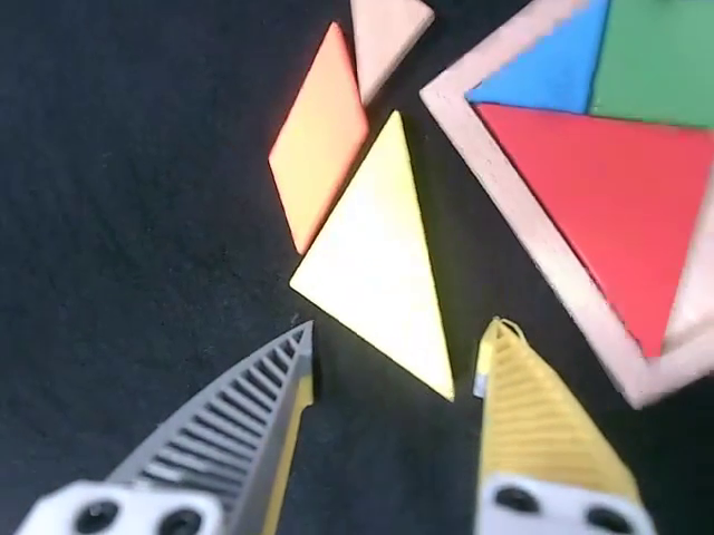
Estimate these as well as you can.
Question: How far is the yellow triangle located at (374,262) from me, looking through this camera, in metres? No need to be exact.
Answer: 0.17

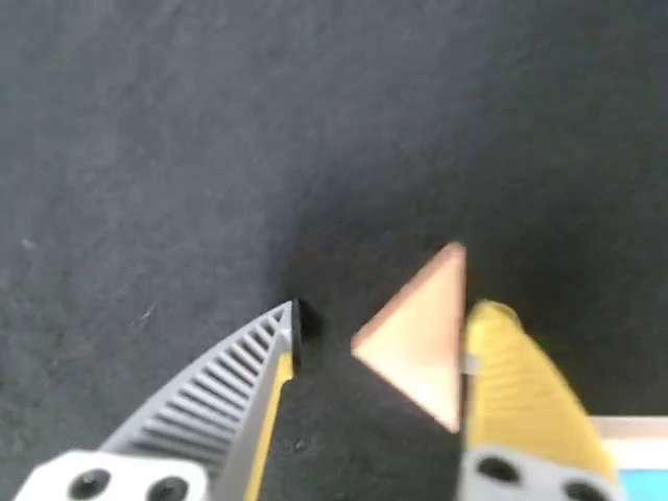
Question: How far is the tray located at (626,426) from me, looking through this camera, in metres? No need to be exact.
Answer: 0.11

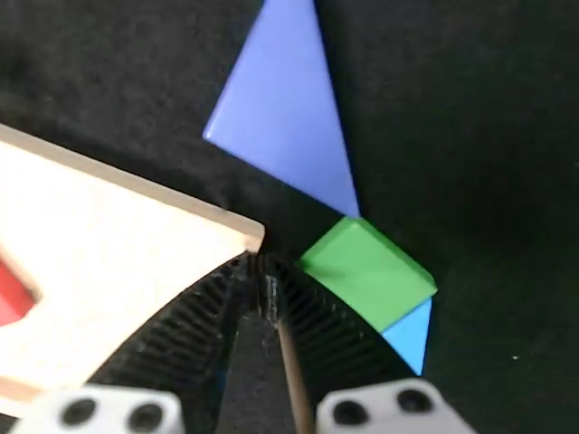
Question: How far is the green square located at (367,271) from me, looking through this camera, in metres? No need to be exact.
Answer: 0.13

